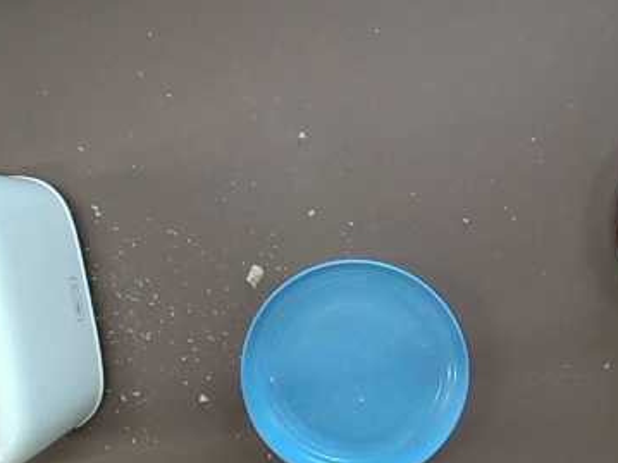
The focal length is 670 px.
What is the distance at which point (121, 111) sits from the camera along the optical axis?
23.74 inches

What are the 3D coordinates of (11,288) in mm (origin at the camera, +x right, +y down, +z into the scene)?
(-207, 40, 464)

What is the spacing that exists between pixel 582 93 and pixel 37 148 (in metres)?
0.488

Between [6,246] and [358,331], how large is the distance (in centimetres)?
29.3

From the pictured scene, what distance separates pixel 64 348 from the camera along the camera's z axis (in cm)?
52.6

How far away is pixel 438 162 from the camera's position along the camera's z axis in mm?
591

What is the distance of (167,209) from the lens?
602 mm

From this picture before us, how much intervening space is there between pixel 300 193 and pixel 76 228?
8.08 inches

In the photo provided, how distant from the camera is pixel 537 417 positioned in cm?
58.9

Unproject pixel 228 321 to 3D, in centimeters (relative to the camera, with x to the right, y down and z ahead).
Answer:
(-7.3, 8.1, 60.1)

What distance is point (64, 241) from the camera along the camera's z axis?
56.6 centimetres

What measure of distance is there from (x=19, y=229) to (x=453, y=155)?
360mm

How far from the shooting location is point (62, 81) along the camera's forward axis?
0.605 m

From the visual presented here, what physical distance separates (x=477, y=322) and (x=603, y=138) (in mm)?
196

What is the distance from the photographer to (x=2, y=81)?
60.8 centimetres

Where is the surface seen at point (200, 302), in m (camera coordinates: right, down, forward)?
(-0.098, 0.064, 0.602)

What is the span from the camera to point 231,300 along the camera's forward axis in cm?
60.1

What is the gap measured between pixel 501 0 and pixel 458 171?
6.03 inches
